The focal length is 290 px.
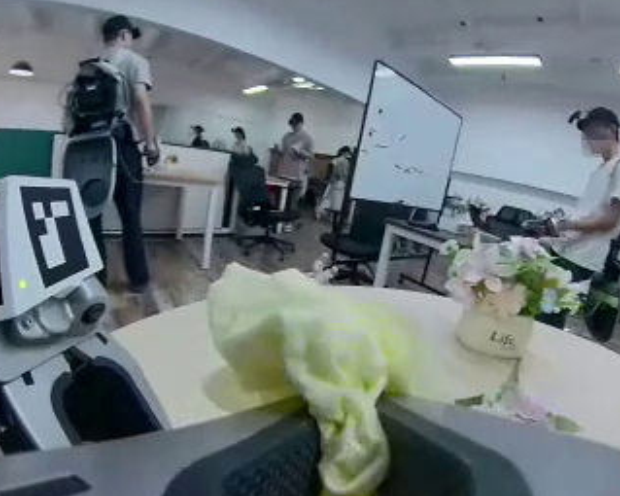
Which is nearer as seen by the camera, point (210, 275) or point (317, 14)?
point (210, 275)

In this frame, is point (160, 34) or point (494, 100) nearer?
point (160, 34)

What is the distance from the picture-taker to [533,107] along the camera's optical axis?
3.519 metres

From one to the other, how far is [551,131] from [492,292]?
15.763 ft

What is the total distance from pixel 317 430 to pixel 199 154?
131.78 inches

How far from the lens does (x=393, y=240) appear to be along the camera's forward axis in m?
1.919

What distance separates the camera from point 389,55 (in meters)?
4.391

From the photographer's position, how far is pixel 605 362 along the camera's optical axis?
0.382 m

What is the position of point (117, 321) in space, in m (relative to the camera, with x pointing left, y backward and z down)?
(1.174, -1.635, 0.439)

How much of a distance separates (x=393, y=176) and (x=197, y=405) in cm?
208.7

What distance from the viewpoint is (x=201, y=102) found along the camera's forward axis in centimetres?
387.7

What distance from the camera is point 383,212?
87.02 inches

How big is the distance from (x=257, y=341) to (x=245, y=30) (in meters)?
4.185

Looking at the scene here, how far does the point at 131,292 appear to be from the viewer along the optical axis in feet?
6.532

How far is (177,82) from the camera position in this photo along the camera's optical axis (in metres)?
3.612

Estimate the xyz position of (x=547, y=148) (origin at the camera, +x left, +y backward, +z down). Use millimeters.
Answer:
(-3480, -3408, -1509)

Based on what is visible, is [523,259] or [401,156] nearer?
[523,259]

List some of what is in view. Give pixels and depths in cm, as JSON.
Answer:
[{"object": "yellow-green cloth", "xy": [308, 337], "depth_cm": 9.3}]
